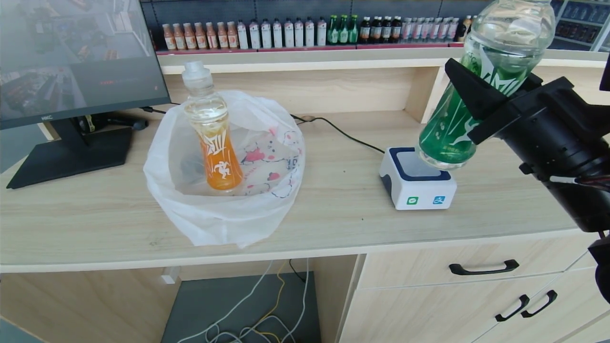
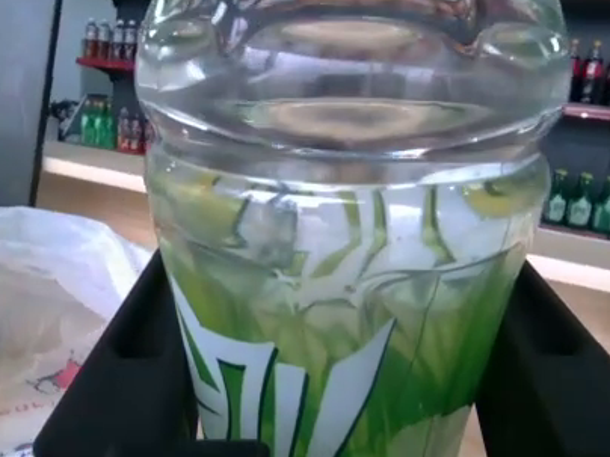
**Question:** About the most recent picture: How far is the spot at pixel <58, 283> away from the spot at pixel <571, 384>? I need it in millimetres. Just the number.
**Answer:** 487

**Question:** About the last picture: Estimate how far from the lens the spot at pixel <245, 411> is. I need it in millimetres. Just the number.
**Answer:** 83

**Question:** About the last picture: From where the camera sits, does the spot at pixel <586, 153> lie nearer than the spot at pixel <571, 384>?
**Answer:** no

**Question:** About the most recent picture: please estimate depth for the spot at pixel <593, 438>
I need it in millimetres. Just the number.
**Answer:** 69

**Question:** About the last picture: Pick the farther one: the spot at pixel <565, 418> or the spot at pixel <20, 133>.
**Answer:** spot at pixel <20, 133>

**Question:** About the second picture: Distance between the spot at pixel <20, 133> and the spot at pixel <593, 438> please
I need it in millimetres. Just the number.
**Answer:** 690

